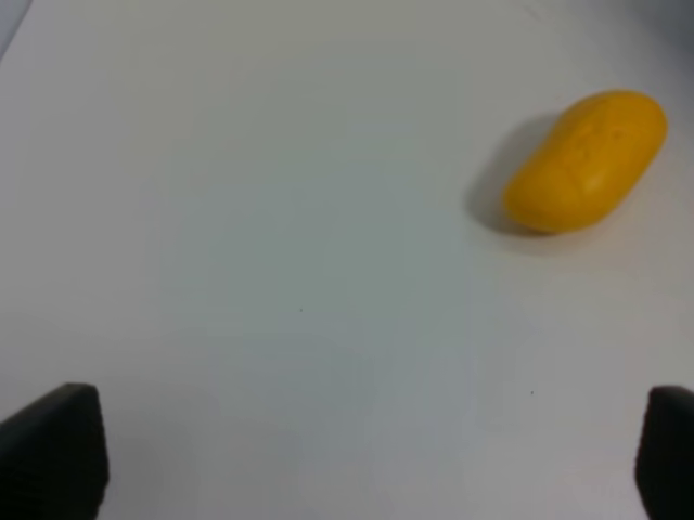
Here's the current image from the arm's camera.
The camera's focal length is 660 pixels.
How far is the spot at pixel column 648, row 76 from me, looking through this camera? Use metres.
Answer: 0.480
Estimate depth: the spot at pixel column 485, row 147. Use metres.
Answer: 0.456
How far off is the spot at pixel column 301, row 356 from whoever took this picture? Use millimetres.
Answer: 385
